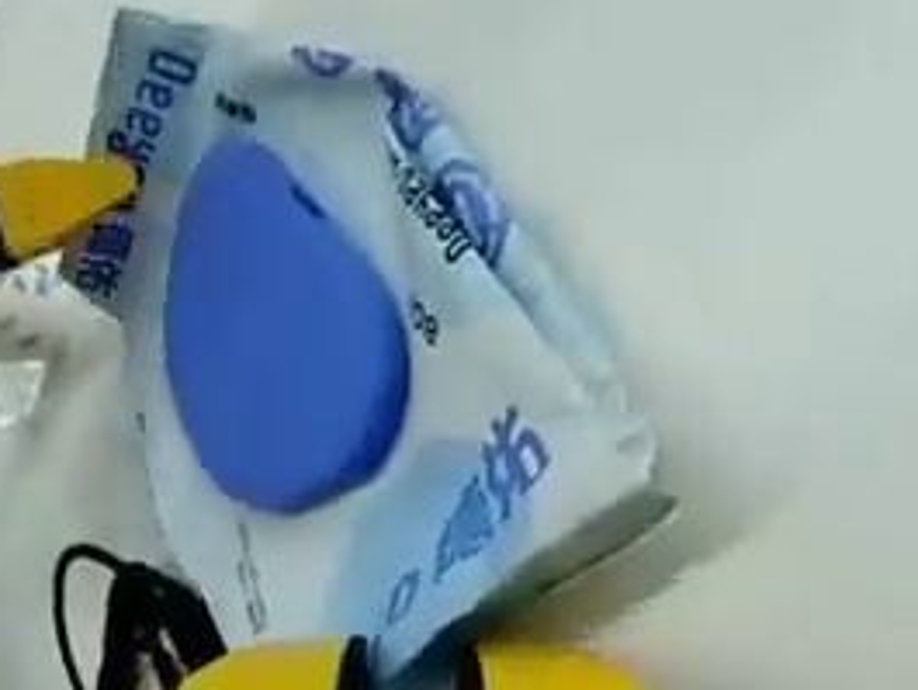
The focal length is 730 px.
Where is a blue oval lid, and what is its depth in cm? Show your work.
Pixel: (285, 327)
Opposite edges: (285, 168), (285, 511)
Size in the image = 511 − 168 = 343 px
Real size ≈ 8.0 cm
Depth = focal length × real size ÷ size in the image = 730 × 8.0 ÷ 343 = 17.0 cm
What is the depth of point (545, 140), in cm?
12.7
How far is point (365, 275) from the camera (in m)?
0.144
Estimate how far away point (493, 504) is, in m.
0.110
